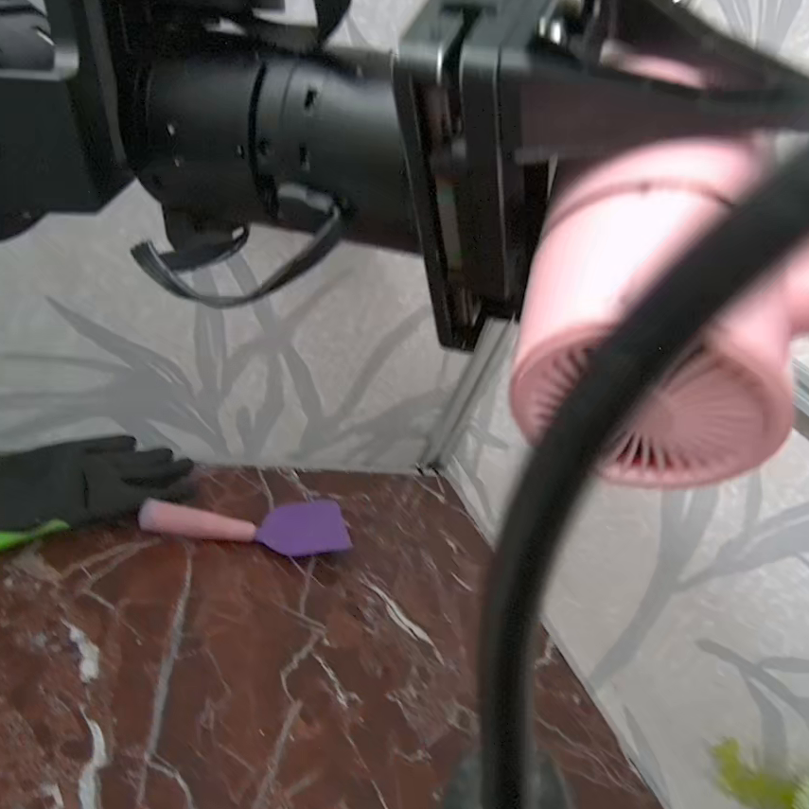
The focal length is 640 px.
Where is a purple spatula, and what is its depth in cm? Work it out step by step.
Position in the image: (251, 529)
Edges: (143, 529), (346, 528)
Size in pixels = √((346 - 143)² + (529 - 528)²) = 203 px
Physical size ≈ 19.1 cm
Depth = focal length × physical size / size in pixels = 640 × 19.1 / 203 = 60.2 cm
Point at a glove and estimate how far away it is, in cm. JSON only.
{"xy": [5, 501], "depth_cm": 51.6}
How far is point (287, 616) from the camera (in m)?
0.59
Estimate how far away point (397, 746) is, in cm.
53.4
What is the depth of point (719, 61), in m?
0.17
